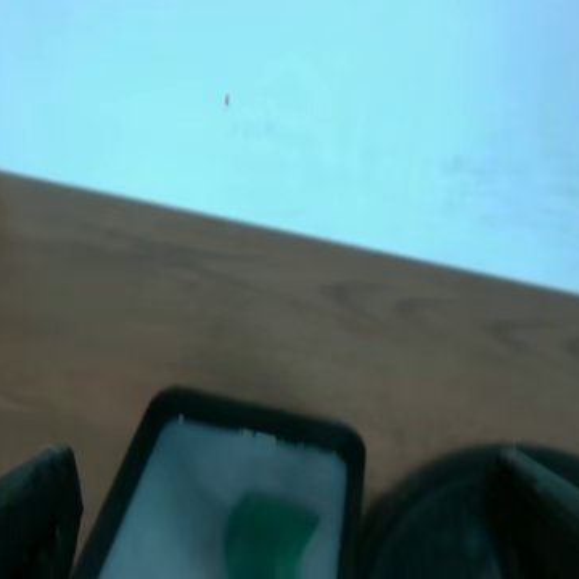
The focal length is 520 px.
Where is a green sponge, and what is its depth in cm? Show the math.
Location: (271, 525)
Opposite edges: (225, 535), (311, 535)
Apparent size = 311 - 225 = 86 px
True size ≈ 6.3 cm
Depth = focal length × true size / apparent size = 520 × 6.3 / 86 = 38.1 cm
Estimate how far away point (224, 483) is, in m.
0.437
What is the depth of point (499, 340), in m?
0.596
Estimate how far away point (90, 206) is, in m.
0.706
